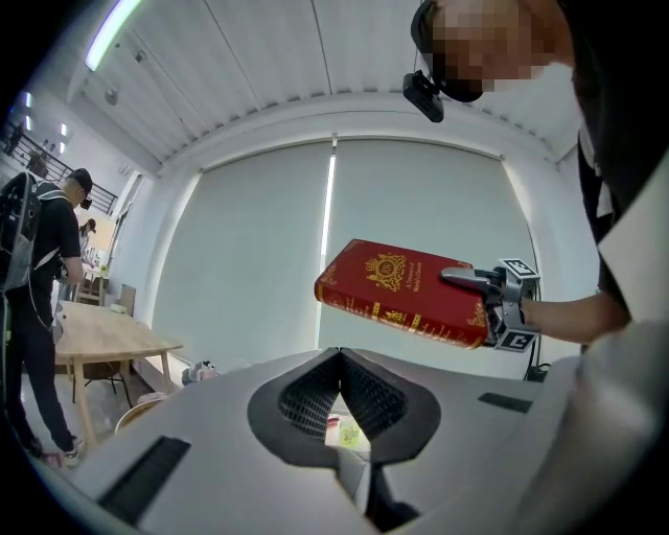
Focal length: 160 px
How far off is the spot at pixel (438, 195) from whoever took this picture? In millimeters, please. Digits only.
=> 986
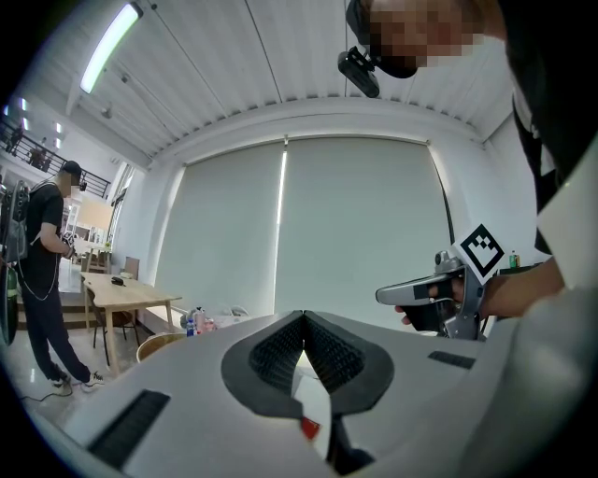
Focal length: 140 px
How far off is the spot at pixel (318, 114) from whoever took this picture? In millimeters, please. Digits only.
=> 1252
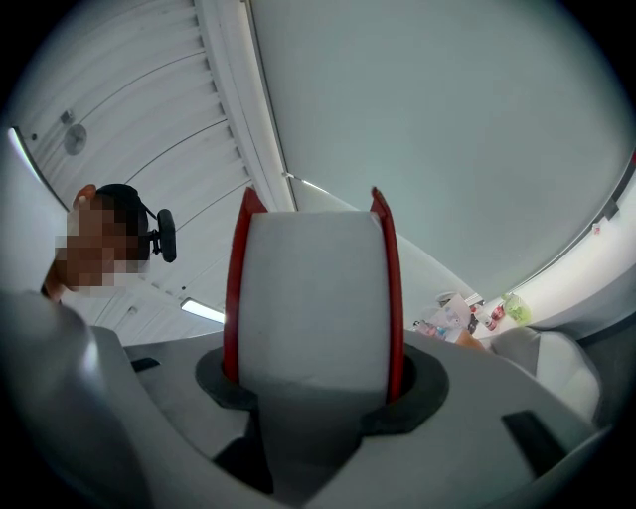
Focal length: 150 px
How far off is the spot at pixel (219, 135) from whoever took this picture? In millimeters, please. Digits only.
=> 1092
